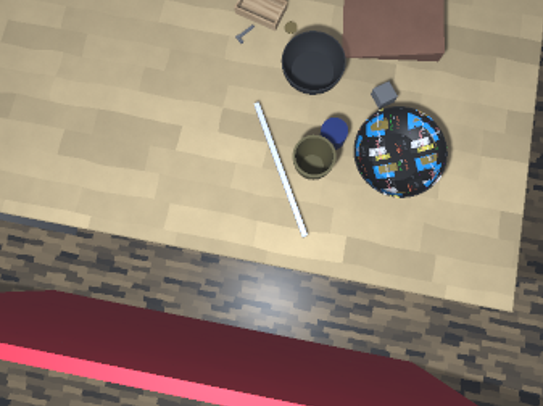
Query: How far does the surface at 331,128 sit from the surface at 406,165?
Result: 15 centimetres
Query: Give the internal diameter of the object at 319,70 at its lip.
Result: 10 centimetres
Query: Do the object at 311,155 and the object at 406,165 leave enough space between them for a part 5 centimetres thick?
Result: No
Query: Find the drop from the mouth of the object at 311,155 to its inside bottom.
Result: 8 centimetres
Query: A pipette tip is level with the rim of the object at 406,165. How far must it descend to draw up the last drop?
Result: 4 centimetres
